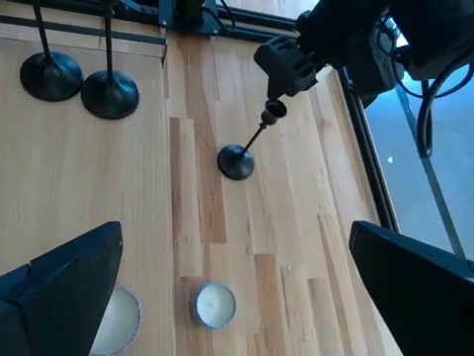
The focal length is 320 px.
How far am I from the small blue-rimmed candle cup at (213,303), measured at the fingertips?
Around 0.381 m
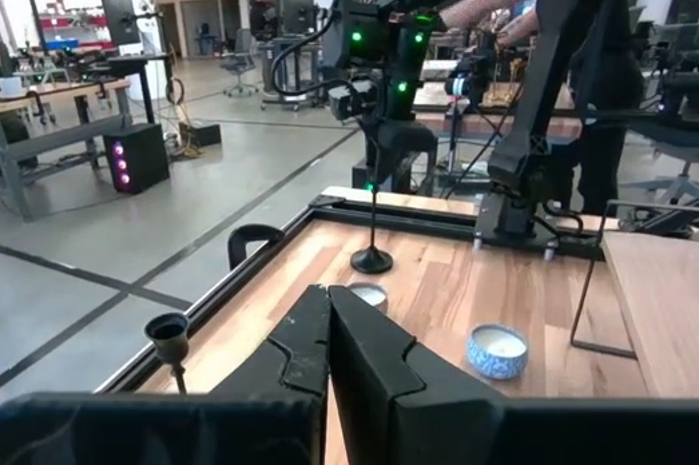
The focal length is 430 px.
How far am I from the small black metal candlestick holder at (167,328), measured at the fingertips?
Around 0.246 m
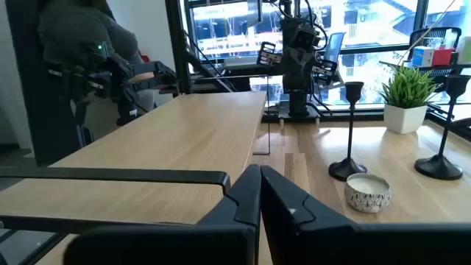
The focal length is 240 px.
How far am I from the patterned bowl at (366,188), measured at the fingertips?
Around 0.323 m
